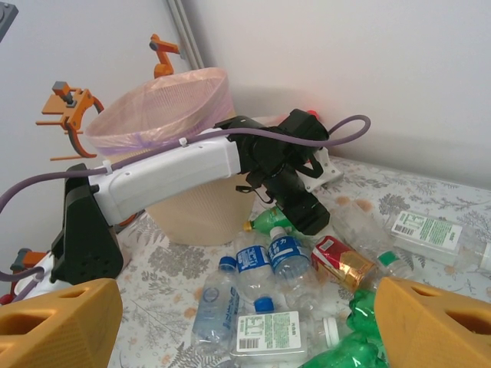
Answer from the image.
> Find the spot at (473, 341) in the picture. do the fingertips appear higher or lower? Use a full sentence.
In the picture, the fingertips appear higher than the spot at (473, 341).
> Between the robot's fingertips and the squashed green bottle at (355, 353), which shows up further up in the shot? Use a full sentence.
In the shot, the robot's fingertips appear further up.
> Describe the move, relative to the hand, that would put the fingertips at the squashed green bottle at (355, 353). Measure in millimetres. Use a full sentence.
The fingertips will meet the squashed green bottle at (355, 353) after a gripper-frame move of 136 millimetres to the right, 283 millimetres down and 173 millimetres forward.
